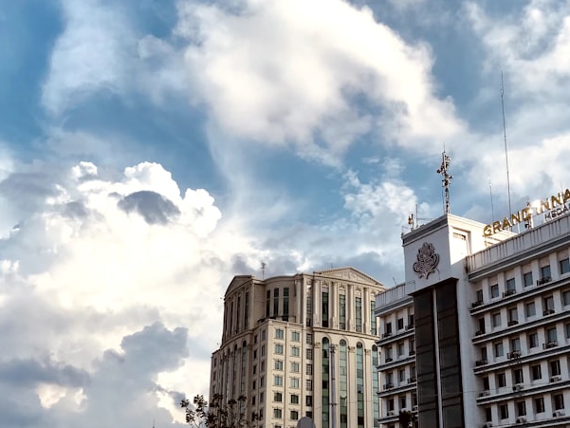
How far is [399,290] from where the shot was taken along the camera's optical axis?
75222 mm

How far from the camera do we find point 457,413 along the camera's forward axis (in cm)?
6369

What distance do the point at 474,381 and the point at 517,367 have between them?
180 inches

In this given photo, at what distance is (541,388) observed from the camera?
2260 inches

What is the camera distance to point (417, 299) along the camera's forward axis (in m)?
71.8

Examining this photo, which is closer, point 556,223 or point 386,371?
point 556,223

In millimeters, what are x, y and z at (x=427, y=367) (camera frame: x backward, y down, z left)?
(-68372, 14661, -13525)

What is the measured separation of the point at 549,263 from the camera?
6007 cm

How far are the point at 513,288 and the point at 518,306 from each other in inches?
72.7

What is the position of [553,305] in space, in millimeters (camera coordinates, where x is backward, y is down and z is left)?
(-58899, 7420, -21654)

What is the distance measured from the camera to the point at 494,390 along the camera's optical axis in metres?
61.7

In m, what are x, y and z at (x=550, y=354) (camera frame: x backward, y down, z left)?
(-57.57, 11.20, -21.06)

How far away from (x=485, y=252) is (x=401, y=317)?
12352 millimetres

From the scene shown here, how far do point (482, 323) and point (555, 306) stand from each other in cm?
802

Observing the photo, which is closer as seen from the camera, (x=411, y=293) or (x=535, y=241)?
(x=535, y=241)

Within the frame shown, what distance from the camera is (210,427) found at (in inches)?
1925

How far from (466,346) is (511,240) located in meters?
10.3

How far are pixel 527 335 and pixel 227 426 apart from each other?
27.4m

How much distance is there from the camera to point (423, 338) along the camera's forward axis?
230ft

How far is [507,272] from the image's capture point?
210 ft
